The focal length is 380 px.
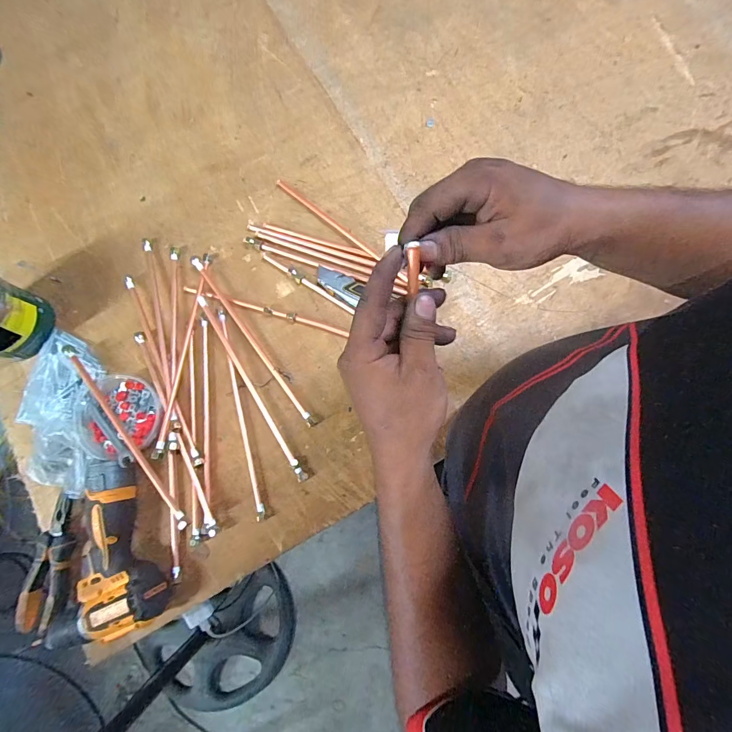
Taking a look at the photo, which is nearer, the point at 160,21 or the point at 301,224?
the point at 301,224

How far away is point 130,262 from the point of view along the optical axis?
0.583m

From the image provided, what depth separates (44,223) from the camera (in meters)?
0.597

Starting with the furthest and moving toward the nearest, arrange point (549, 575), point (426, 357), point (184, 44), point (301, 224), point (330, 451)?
point (184, 44), point (301, 224), point (330, 451), point (426, 357), point (549, 575)

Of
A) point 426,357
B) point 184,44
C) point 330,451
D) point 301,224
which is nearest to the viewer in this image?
point 426,357

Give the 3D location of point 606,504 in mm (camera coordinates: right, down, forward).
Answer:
(107, 62, 168)

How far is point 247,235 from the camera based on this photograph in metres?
0.588

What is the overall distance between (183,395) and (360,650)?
3.539ft

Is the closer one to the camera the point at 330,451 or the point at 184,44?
the point at 330,451

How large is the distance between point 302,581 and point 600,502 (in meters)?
1.254

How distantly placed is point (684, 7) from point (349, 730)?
1.868 metres

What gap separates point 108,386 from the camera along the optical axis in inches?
20.84

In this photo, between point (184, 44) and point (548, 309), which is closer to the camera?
point (548, 309)

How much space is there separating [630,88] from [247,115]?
2.077 ft

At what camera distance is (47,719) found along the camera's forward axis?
1.107 meters

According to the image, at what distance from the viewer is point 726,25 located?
63.9 centimetres

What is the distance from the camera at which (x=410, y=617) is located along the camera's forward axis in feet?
0.880

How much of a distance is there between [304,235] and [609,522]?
0.540 meters

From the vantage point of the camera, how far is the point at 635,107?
1.996 feet

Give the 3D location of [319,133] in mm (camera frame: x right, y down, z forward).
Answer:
(-75, -380, 616)

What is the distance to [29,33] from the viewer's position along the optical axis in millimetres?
673

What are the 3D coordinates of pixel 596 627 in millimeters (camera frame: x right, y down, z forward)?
(90, 102, 146)

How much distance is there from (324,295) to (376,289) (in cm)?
33.0
